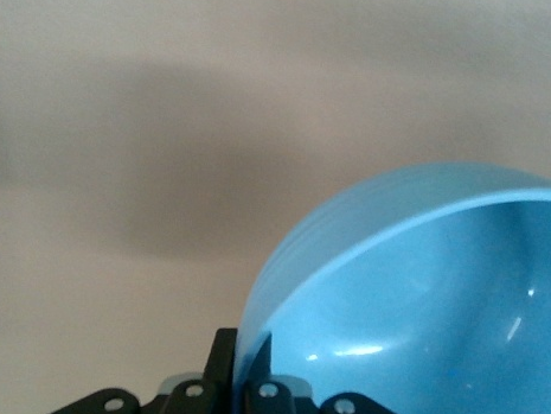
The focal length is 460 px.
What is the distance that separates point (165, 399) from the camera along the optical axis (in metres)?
0.123

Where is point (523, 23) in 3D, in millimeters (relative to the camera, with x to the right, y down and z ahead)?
(151, -112, 277)

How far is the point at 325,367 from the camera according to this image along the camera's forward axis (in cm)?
19.5

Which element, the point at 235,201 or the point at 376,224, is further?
the point at 235,201

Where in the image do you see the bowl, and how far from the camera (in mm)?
[456, 317], 191 mm

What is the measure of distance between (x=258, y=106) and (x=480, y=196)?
0.198 metres

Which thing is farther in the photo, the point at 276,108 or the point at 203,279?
the point at 203,279

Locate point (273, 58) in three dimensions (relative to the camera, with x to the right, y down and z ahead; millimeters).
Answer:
(-1, -90, 276)

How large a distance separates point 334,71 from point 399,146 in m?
0.069

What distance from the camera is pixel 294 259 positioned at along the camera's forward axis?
130mm

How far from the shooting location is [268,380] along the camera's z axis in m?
0.124

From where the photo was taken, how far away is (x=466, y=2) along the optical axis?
0.269 metres

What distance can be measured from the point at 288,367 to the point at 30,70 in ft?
0.744

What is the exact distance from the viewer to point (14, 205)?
311 millimetres

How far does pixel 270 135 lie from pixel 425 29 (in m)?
0.114

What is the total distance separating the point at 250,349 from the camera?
12.6 cm

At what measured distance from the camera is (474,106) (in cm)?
29.9
